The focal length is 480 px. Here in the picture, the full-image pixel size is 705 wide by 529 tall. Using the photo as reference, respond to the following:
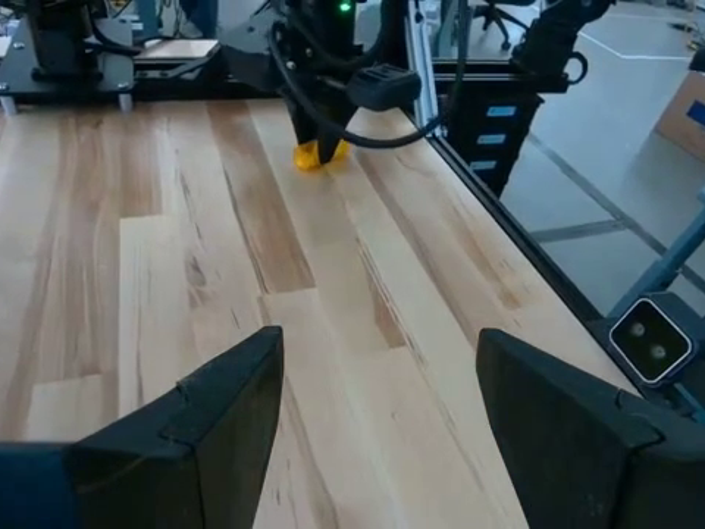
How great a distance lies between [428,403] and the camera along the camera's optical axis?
11.15 inches

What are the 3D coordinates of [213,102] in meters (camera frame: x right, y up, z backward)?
(-0.154, 0.180, -0.527)

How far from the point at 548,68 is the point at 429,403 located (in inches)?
21.86

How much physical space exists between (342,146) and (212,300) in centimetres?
23.0

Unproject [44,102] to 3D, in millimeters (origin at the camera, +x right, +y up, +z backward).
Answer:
(-304, 160, -463)

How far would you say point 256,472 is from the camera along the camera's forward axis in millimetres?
83

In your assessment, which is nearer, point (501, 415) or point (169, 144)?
point (501, 415)

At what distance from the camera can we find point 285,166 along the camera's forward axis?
0.452 meters

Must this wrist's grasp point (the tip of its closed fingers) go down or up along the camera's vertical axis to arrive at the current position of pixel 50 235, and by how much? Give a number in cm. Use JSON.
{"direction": "up", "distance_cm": 4.1}

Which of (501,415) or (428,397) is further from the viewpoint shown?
(428,397)

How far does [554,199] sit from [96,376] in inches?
81.15

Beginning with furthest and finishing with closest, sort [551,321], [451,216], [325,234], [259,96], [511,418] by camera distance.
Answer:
[259,96] > [451,216] > [325,234] > [551,321] > [511,418]

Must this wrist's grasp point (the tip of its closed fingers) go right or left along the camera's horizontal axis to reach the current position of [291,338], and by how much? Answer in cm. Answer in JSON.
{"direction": "left", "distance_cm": 4.8}

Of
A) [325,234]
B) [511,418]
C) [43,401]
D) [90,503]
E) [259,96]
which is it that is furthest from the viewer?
[259,96]

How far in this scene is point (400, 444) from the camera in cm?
26.1

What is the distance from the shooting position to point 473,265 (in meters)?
0.383

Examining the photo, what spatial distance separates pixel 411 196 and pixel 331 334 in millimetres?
185

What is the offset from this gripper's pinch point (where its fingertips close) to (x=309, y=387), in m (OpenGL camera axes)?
(-0.034, -0.052, -0.170)

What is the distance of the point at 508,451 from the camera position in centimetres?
9.1

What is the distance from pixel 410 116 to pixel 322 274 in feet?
0.969

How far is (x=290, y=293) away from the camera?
333mm

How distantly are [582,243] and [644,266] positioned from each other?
0.231m

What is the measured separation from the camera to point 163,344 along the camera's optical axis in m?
0.288

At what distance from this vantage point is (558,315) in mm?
353

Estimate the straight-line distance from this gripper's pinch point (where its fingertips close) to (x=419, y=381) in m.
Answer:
0.195

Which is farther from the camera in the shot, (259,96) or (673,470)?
(259,96)

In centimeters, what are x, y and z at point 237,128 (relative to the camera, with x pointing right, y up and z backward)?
(-12.0, 14.1, -49.3)
